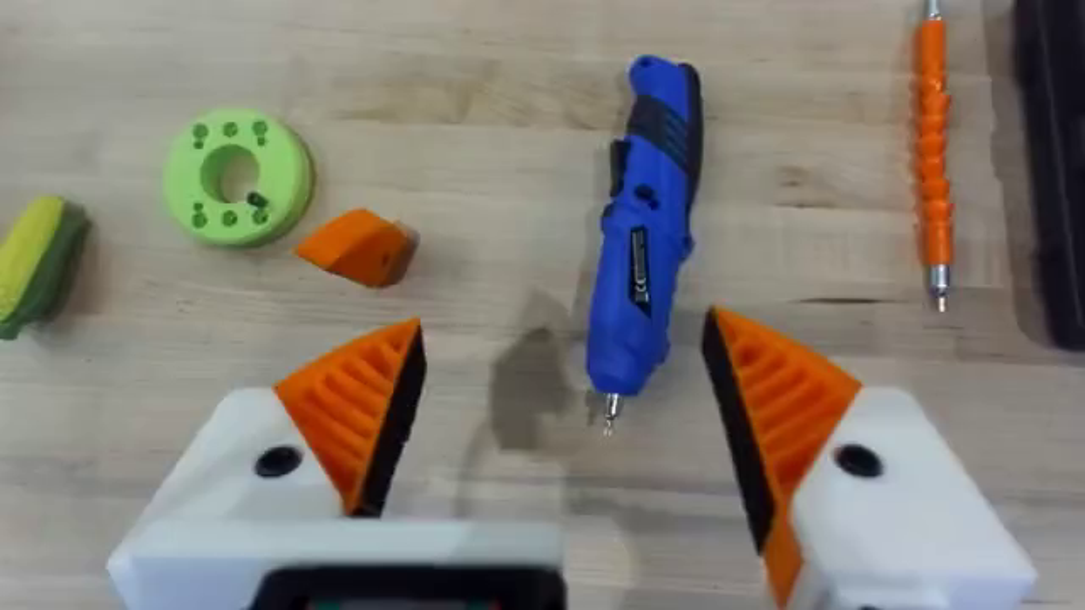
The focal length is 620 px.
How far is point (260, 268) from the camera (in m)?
0.402
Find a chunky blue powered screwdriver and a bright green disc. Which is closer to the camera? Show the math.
Chunky blue powered screwdriver: pixel (656, 151), depth: about 36.2 cm
Bright green disc: pixel (231, 134), depth: about 40.0 cm
Compare the depths: 36.2 < 40.0
Closer to the camera: chunky blue powered screwdriver
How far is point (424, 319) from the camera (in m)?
0.395
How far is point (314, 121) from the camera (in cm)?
41.1
